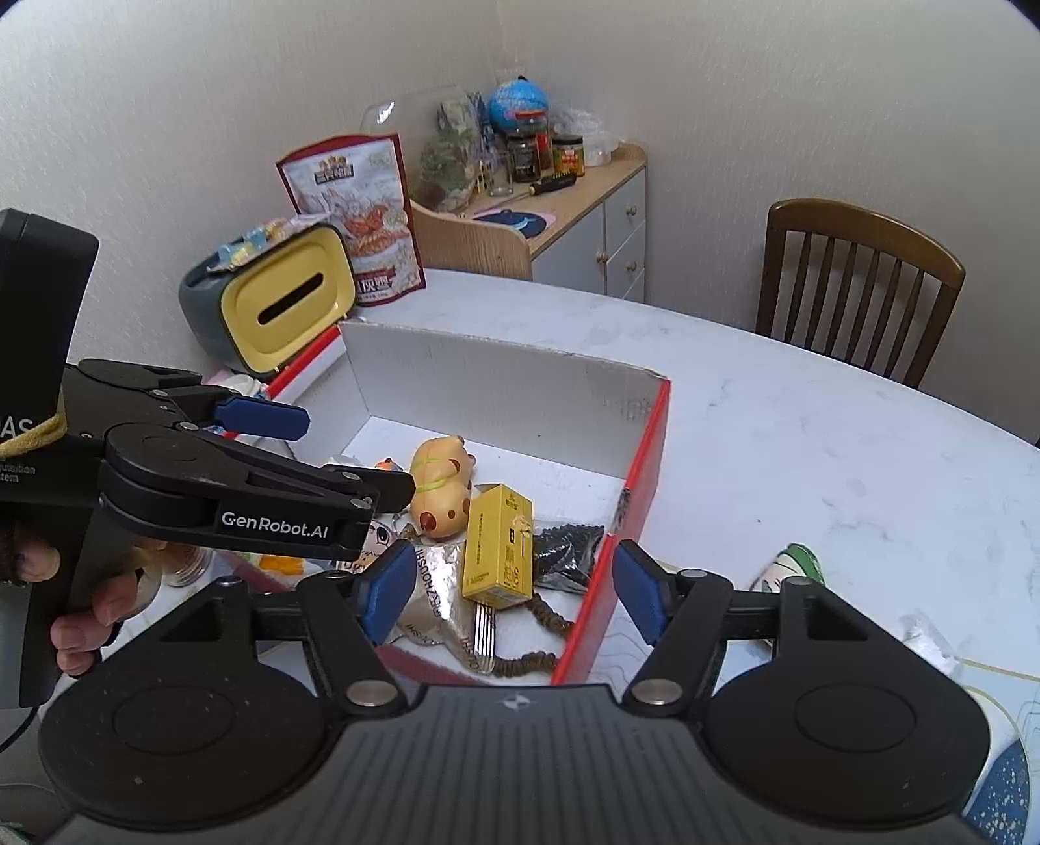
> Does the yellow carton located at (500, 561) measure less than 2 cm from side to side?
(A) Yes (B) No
B
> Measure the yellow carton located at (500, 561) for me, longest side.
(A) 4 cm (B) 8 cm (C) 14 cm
B
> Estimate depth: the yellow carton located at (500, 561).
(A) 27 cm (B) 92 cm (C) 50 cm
A
